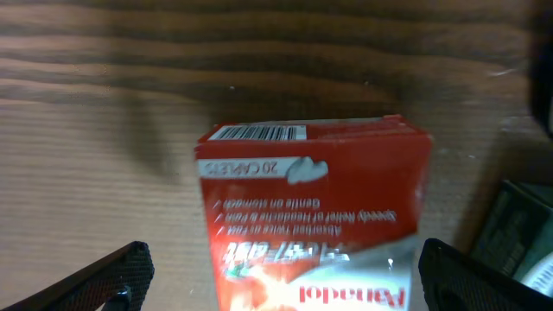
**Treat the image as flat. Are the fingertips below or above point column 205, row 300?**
above

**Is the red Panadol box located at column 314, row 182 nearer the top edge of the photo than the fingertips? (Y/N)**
Y

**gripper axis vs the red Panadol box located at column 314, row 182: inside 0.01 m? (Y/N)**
N

